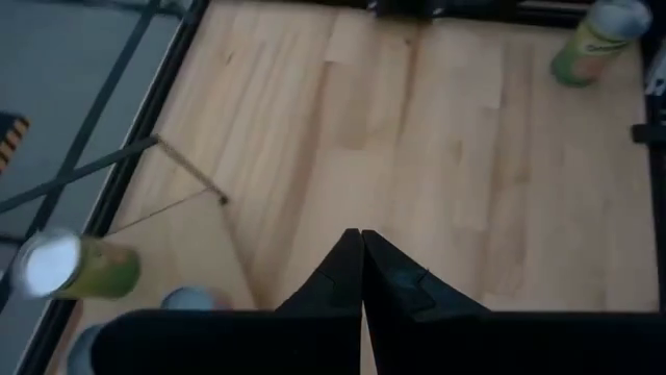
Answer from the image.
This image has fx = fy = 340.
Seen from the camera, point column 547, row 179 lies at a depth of 18 inches.
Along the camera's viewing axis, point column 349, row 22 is 23 inches out.
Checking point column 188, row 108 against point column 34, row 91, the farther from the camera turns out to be point column 34, row 91.
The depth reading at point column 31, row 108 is 66 inches.
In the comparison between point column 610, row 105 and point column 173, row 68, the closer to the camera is point column 610, row 105.
